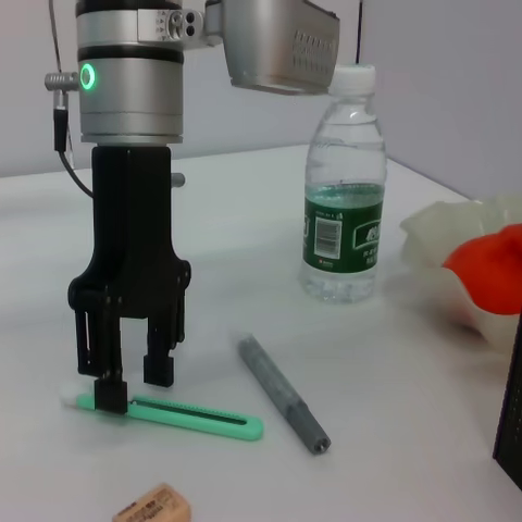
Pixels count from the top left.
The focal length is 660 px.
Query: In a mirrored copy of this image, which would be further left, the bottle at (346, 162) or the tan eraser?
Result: the bottle
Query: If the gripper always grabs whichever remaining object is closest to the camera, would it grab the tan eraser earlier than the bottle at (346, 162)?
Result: yes
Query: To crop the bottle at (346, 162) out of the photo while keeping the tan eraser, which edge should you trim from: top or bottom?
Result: top
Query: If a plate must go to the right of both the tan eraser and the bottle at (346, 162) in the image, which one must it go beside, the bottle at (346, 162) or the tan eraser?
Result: the bottle
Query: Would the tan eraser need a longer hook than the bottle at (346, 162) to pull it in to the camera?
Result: no
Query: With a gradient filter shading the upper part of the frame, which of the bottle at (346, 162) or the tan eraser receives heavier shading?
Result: the bottle
